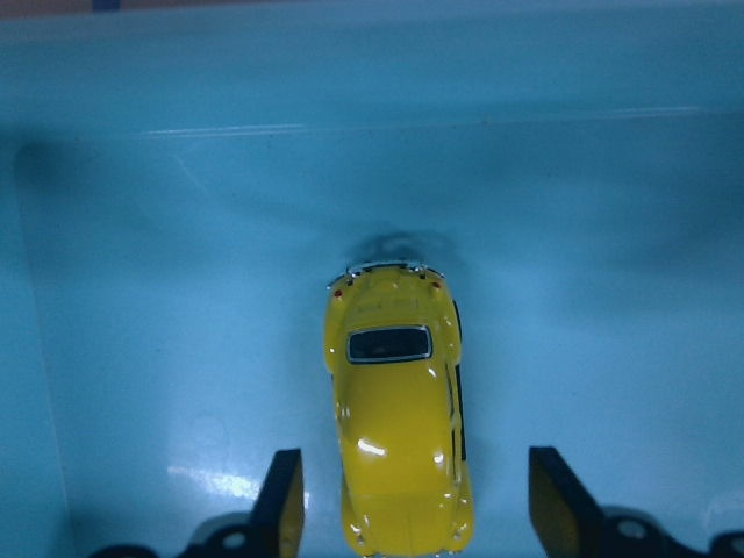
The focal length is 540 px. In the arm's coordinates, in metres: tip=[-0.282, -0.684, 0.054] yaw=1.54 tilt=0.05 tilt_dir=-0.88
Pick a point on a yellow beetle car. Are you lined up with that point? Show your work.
Yellow beetle car: pixel (391, 342)
Spot straight below the gripper: (413, 470)
Error right in the picture ≈ -0.006 m
Error up in the picture ≈ 0.037 m
Picture right, in the arm's axes = (cos(yaw), sin(yaw)) = (cos(1.54), sin(1.54)) = (0.031, 1.000)
Picture up, in the arm's axes = (-sin(yaw), cos(yaw)) = (-1.000, 0.031)
Move = error right × picture right + error up × picture up = -0.006 × (0.031, 1.000) + 0.037 × (-1.000, 0.031) = (-0.037, -0.005) m
Goal = tip + move = (-0.282, -0.684) + (-0.037, -0.005) = (-0.319, -0.689) m
Distance to move = √((-0.037)² + (-0.005)²) = 0.037 m
Lined up (within 0.02 m)? 0.037 ≥ 0.02, so no
